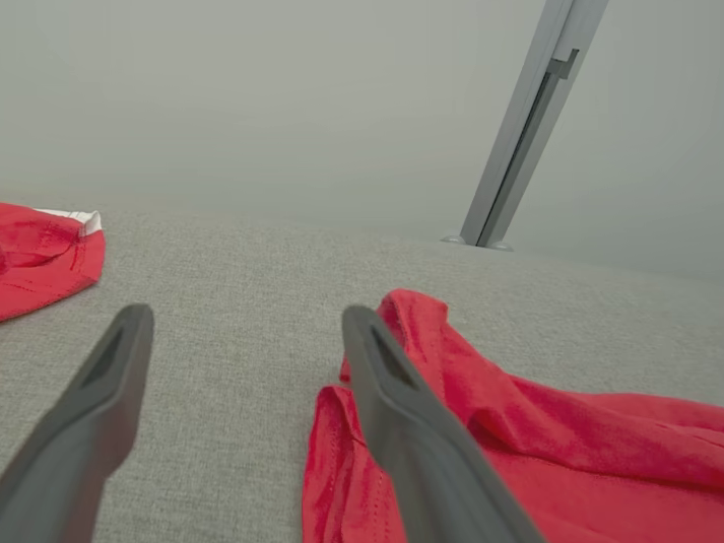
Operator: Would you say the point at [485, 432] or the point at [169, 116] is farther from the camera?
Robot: the point at [169, 116]
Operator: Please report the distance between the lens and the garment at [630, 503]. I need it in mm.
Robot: 225 mm
